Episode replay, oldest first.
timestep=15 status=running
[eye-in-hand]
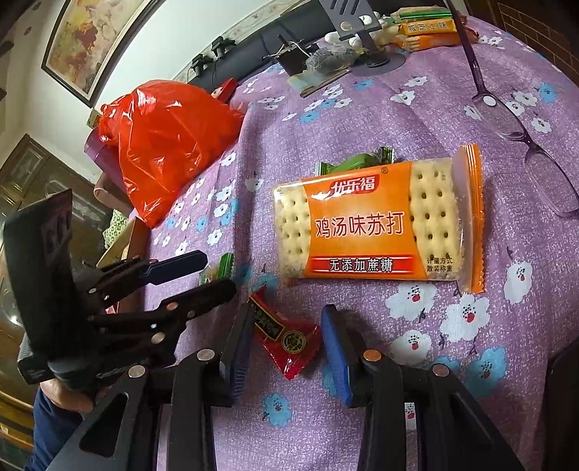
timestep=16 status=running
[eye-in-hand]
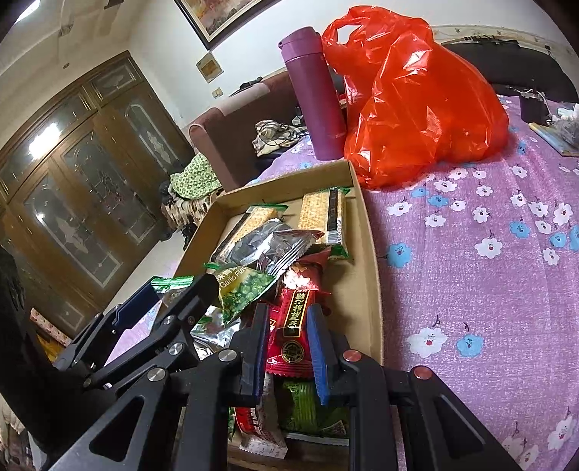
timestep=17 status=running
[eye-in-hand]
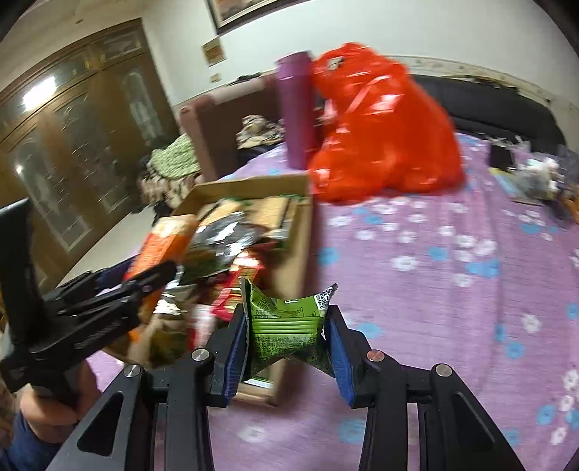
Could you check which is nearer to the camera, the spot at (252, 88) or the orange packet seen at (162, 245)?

The orange packet seen at (162, 245)

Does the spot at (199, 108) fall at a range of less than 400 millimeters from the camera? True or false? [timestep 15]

True

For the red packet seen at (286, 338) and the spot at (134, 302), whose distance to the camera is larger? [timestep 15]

The spot at (134, 302)

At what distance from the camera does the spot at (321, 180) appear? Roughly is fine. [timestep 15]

Approx. 124 millimeters

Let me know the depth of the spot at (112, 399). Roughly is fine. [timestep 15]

Approx. 43 millimeters

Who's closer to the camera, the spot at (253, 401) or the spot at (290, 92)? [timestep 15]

The spot at (253, 401)

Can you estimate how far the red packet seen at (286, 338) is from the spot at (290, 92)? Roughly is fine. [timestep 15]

Approx. 360 millimeters

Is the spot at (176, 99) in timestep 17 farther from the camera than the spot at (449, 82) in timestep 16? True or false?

True

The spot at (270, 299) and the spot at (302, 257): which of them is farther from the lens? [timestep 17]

The spot at (302, 257)

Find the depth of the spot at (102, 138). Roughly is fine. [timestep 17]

Approx. 1991 millimeters

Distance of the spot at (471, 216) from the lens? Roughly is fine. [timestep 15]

Approx. 84 millimeters

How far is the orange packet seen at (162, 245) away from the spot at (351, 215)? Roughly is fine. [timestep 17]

Approx. 231 millimeters

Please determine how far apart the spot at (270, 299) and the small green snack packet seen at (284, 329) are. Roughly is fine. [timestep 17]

Approx. 22 millimeters

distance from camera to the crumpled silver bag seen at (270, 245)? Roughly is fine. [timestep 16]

Approx. 190 millimeters

